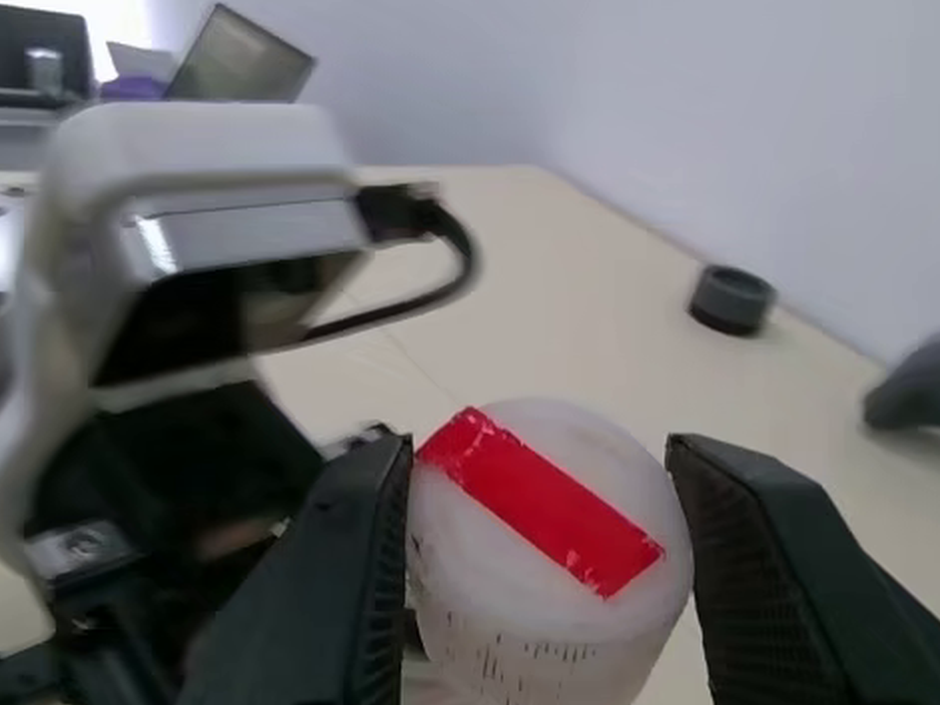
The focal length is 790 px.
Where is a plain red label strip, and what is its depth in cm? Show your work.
Location: (535, 498)
Edges: (444, 427), (636, 574)
Size in pixels = √((636 − 444)² + (574 − 427)²) = 242 px
Physical size ≈ 3.0 cm
Distance from the camera = focal length × physical size ÷ size in pixels = 790 × 3.0 ÷ 242 = 9.8 cm
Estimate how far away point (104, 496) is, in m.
0.142
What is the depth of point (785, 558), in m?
0.068
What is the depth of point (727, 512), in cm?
8.2
